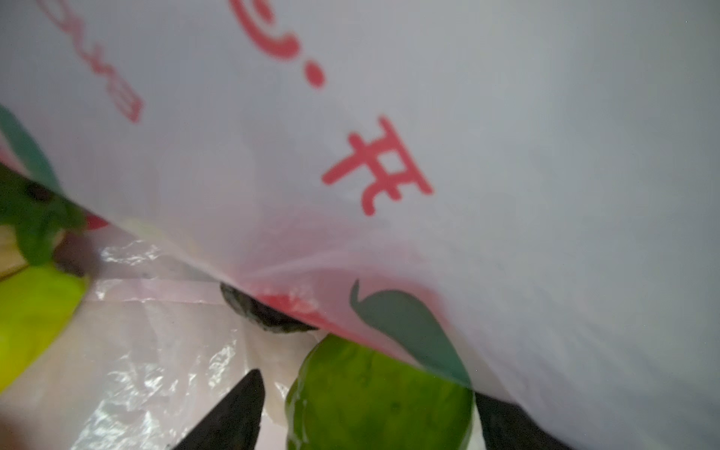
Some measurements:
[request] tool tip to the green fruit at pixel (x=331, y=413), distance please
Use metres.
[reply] I'd put it at 0.024 metres.
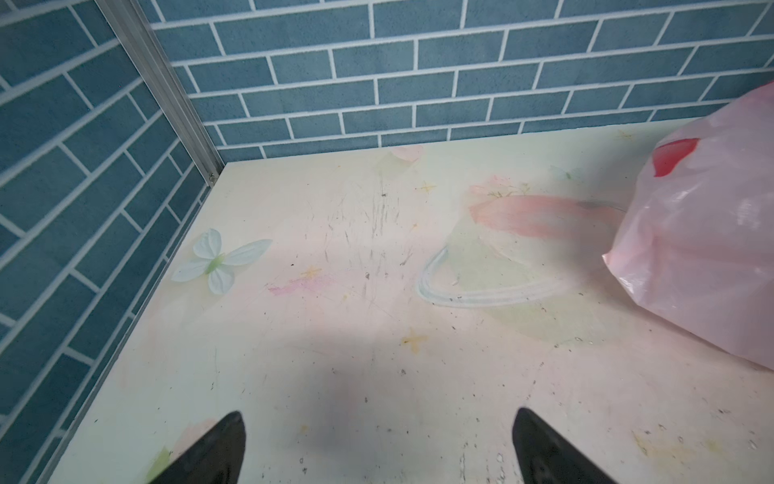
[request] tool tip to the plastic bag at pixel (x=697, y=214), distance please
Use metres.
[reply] I'd put it at 0.260 metres.
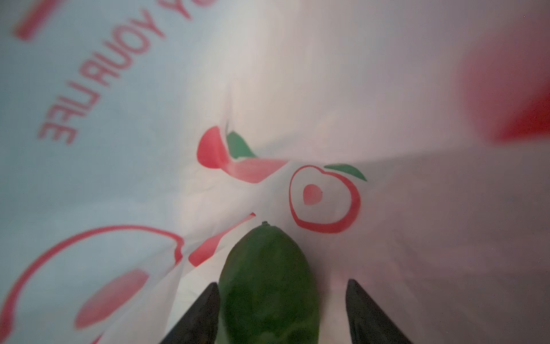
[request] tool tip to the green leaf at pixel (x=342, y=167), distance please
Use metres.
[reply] I'd put it at 0.077 metres.
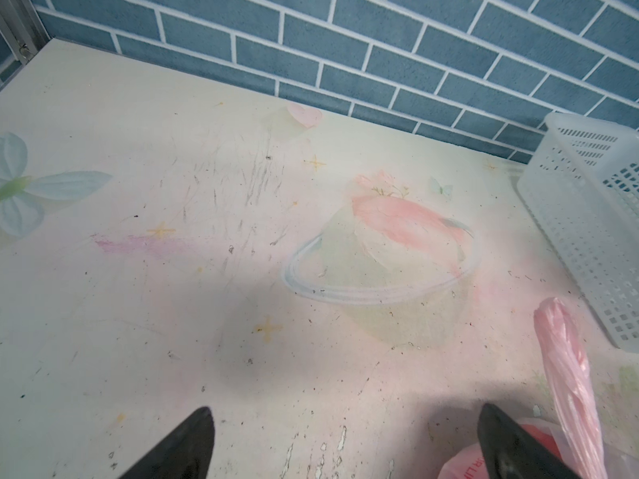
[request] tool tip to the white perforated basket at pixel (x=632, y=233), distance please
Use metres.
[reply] I'd put it at 0.414 metres.
